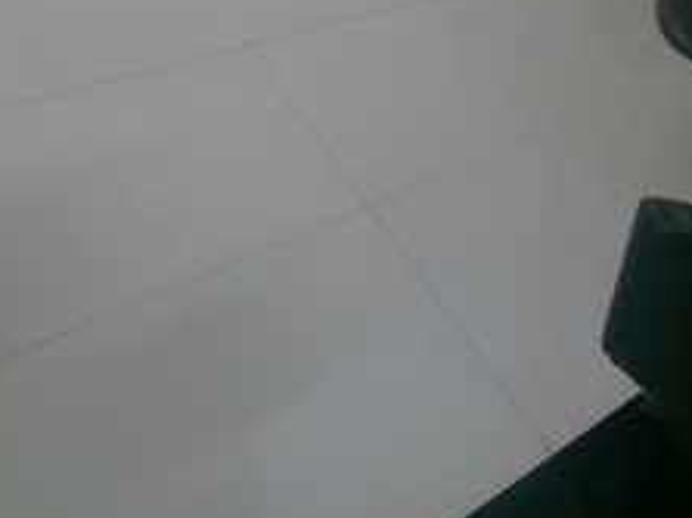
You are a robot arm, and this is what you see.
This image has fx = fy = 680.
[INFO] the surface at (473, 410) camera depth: 234 mm
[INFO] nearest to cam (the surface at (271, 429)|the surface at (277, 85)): the surface at (271, 429)
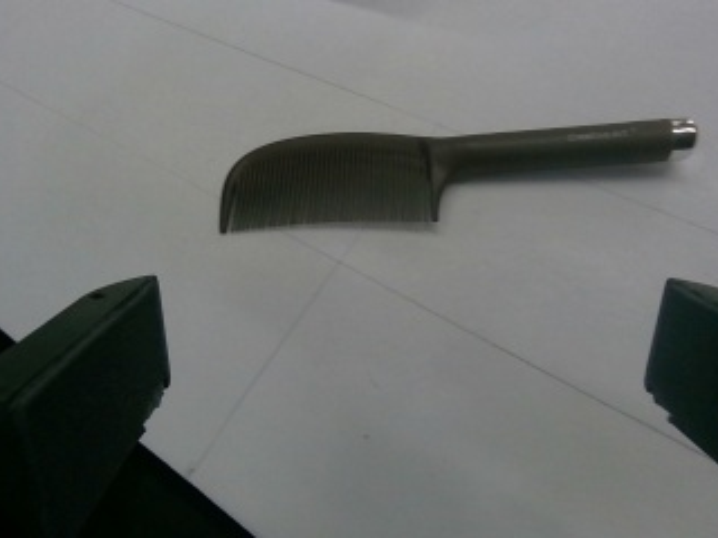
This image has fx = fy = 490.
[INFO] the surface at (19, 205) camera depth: 263 mm
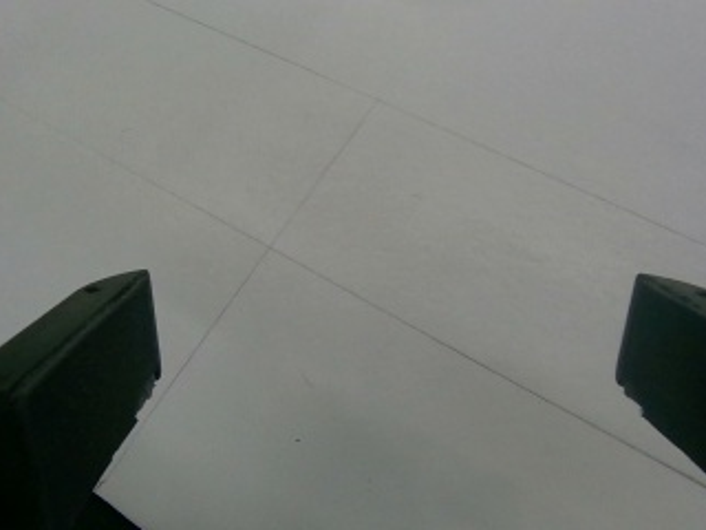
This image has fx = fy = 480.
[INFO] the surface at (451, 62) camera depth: 246 mm
